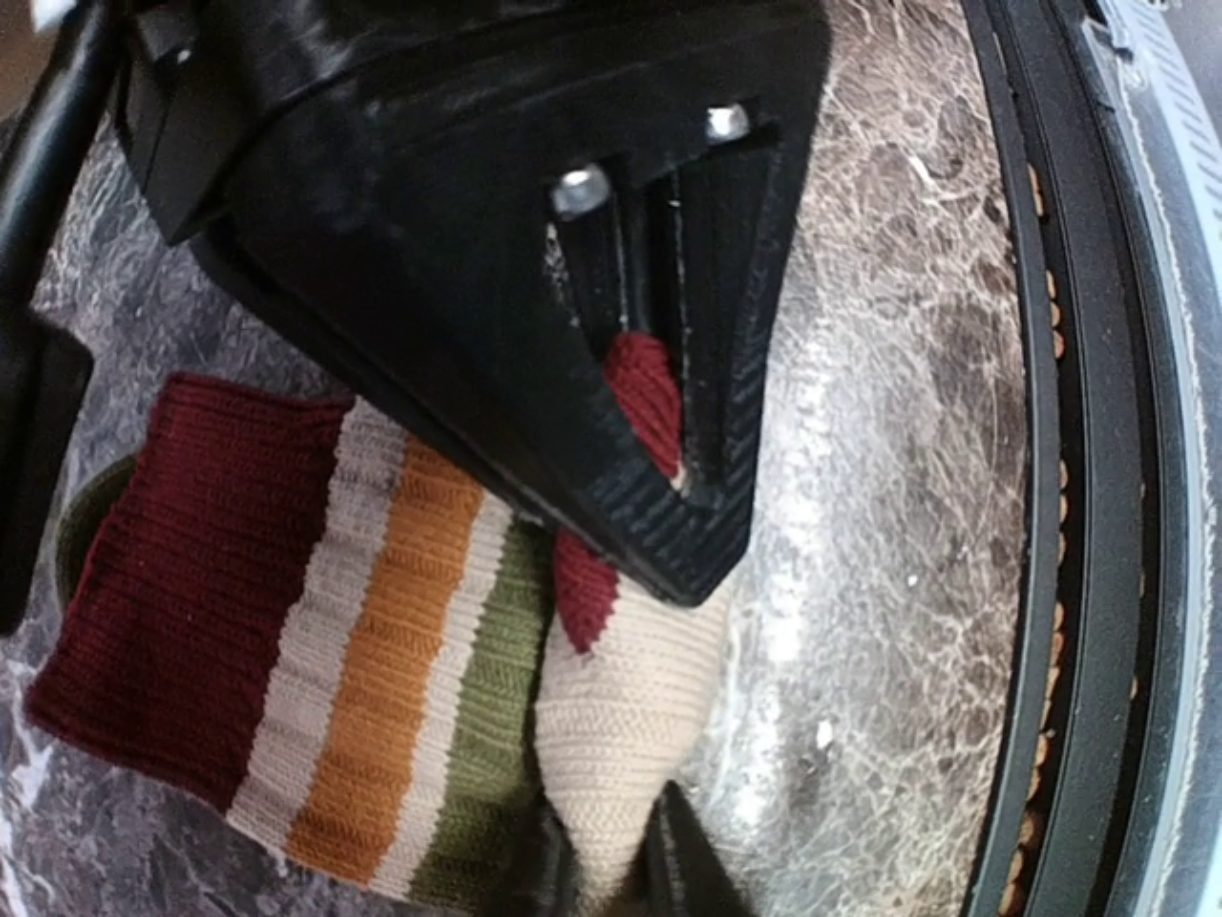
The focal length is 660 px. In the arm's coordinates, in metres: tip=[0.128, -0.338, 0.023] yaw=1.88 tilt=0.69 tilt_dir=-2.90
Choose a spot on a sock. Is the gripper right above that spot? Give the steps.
Sock: at (302, 635)
Where the gripper would land: (609, 803)
Offset right in the image ≈ -0.050 m
Offset up in the image ≈ 0.025 m
Image right, in the arm's axes = (cos(yaw), sin(yaw)) = (cos(1.88), sin(1.88)) = (-0.304, 0.953)
Image up, in the arm's axes = (-sin(yaw), cos(yaw)) = (-0.953, -0.304)
Move = offset right × image right + offset up × image up = -0.050 × (-0.304, 0.953) + 0.025 × (-0.953, -0.304) = (-0.009, -0.055) m
Target = tip + move = (0.128, -0.338) + (-0.009, -0.055) = (0.119, -0.393) m
Distance to move = √((-0.009)² + (-0.055)²) = 0.056 m
Lined up (within 0.02 m)? 0.056 ≥ 0.02, so no
